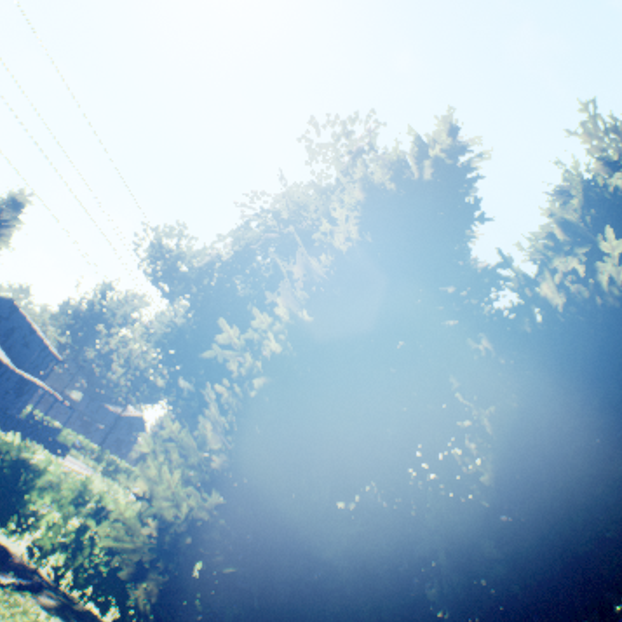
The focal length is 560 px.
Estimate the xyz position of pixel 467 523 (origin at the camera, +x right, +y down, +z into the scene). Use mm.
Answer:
(2092, 2723, 8014)

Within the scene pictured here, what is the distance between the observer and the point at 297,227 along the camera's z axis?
1035 inches

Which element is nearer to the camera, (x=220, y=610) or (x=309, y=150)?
(x=220, y=610)

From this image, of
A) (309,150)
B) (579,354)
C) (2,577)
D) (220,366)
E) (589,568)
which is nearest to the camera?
(589,568)

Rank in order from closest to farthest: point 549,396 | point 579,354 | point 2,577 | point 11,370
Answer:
point 549,396
point 579,354
point 2,577
point 11,370

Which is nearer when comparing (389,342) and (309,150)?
(389,342)

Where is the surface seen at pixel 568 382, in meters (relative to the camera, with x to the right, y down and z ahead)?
(4.15, 1.06, 9.29)

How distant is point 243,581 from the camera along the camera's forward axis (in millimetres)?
9131

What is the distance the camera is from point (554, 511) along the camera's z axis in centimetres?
844

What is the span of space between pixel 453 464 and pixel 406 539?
1551 millimetres

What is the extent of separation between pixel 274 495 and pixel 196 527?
5.70 feet

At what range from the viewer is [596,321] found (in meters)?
8.99

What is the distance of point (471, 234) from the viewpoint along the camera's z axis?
12749 millimetres

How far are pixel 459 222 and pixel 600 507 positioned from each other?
593 centimetres

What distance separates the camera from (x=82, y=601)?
496 inches

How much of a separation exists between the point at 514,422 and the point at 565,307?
86.7 inches

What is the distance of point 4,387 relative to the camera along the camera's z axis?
5777 centimetres

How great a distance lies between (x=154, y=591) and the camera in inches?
398

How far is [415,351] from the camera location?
11.1 metres

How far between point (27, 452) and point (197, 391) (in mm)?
15284

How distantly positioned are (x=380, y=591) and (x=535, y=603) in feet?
7.49

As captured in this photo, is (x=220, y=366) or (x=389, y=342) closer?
(x=389, y=342)

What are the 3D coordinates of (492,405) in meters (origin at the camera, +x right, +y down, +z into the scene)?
(3.56, 1.73, 11.41)
